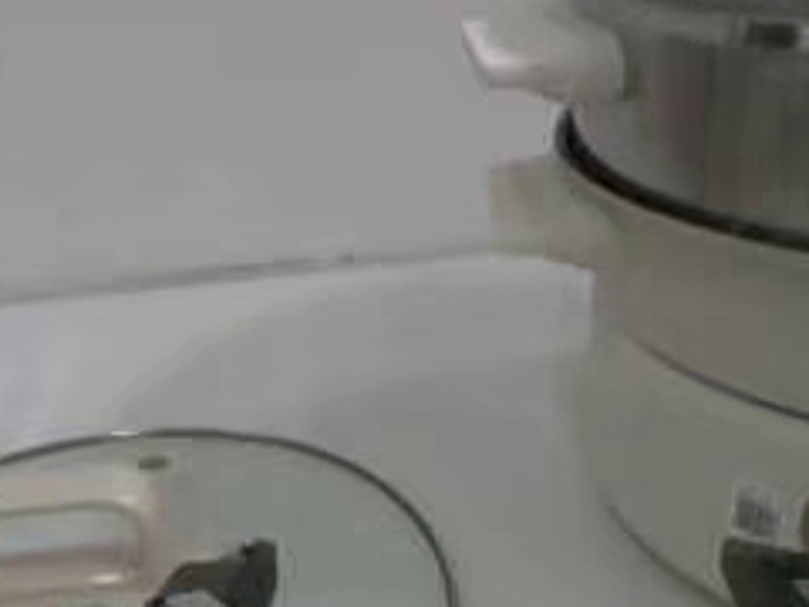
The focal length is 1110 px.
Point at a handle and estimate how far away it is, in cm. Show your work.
Position in the image: (544, 52)
Opposite edges: (466, 50), (618, 50)
Apparent size = 618 - 466 = 152 px
True size ~ 5.1 cm
Depth = focal length * true size / apparent size = 1110 * 5.1 / 152 = 37.2 cm
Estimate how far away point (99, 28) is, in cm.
63.9
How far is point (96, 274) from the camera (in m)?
0.695
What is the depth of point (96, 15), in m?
0.637
